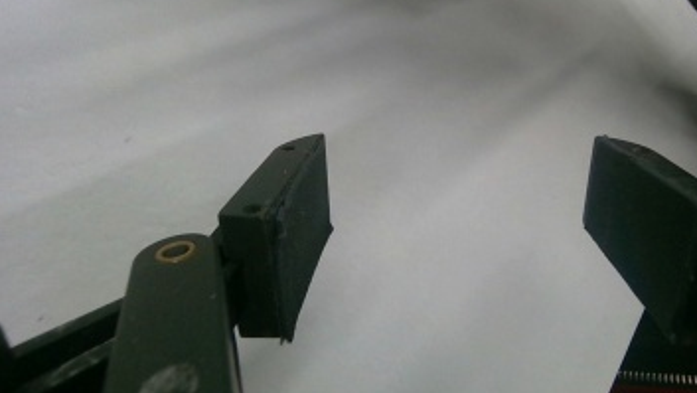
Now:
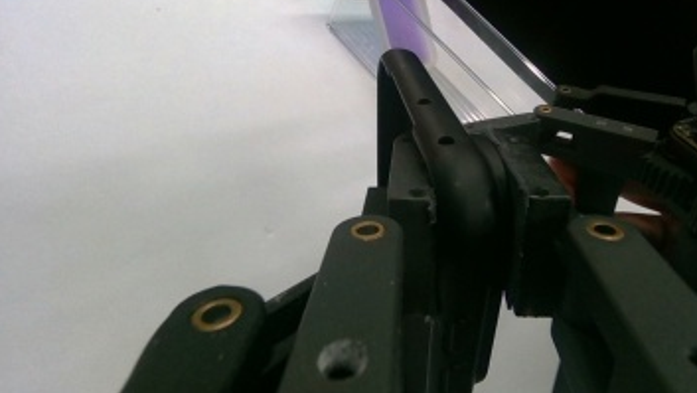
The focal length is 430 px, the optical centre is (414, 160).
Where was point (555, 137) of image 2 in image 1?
moved
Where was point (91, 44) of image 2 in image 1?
out of view
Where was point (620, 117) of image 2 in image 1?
moved
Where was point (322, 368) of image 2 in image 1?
on the gripper
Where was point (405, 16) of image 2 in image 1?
out of view
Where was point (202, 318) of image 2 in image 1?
on the gripper
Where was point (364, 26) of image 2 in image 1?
out of view
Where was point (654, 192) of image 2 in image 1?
moved
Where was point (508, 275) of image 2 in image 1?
on the gripper
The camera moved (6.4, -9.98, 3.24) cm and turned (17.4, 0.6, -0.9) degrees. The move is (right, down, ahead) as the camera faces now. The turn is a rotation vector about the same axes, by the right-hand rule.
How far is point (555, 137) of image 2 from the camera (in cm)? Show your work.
Same point in image 1: it moved, so can't triangulate
Estimated depth ~ 18.0 cm
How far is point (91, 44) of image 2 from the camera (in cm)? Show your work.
Same point in image 1: out of view, so can't triangulate
Estimated depth ~ 27.0 cm
